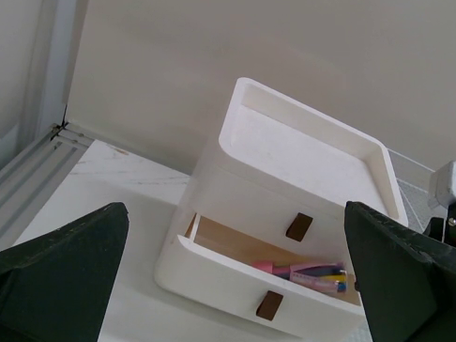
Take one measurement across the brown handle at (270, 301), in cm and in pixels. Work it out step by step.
Physical span ≈ 3.4 cm
Edge pixels: (263, 318), (275, 292)
Span in the image = sqrt((275 - 263)^2 + (318 - 292)^2) = 29 px
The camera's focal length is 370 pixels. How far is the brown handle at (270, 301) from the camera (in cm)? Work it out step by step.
Distance from the camera = focal length * physical span / span in the image = 370 * 3.4 / 29 = 43.4 cm
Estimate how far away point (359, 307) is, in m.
0.460
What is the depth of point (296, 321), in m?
0.465
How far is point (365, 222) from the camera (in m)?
0.123
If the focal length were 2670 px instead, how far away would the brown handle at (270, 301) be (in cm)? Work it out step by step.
Distance from the camera = focal length * physical span / span in the image = 2670 * 3.4 / 29 = 313.0 cm
